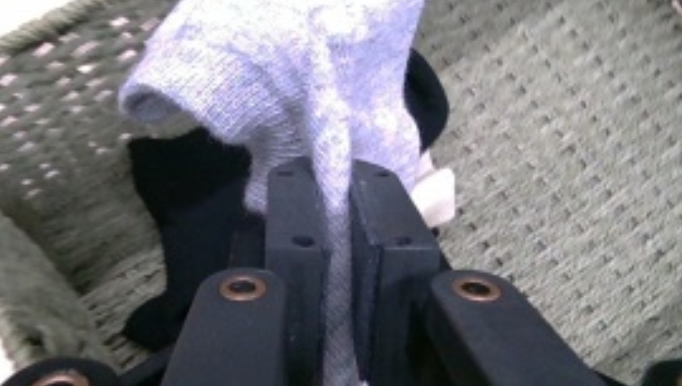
Compute the depth of the spot at 377,298 in camera coordinates.
About 8.6 cm
Estimate the camera's range to the pale grey knitted sock at 299,44.
About 10.8 cm
How far away from the viewer does the black sock at 185,190 sit?
About 25.5 cm
Please compute the straight-line distance between the pale grey knitted sock at 299,44 and the black sock at 185,190.
About 16.3 cm
Depth estimate for the spot at 466,107, please.
About 31.0 cm
The spot at 673,137 nearer to the lens than the spot at 241,281?
No
Less than 70 cm between the lens and the spot at 486,56?
Yes
Answer this for the image: the spot at 114,304 closer to the camera than the spot at 342,238?
No
